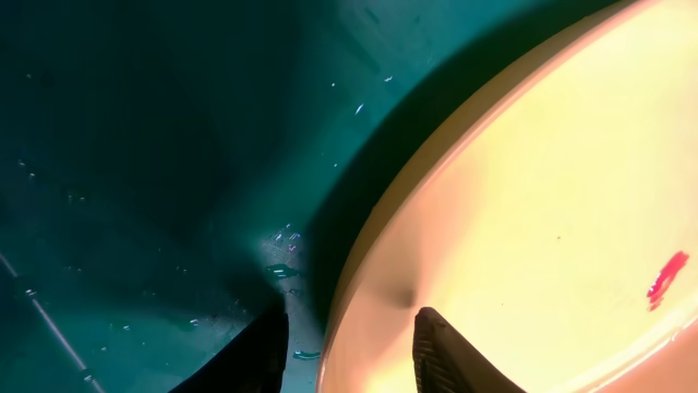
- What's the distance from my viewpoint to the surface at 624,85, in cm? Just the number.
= 9.0
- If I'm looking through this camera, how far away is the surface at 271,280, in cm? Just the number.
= 9.2
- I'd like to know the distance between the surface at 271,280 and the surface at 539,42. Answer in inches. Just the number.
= 3.4
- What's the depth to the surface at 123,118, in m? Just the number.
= 0.065
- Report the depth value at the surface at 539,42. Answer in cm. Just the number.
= 7.9
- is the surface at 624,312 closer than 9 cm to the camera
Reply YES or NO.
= NO.
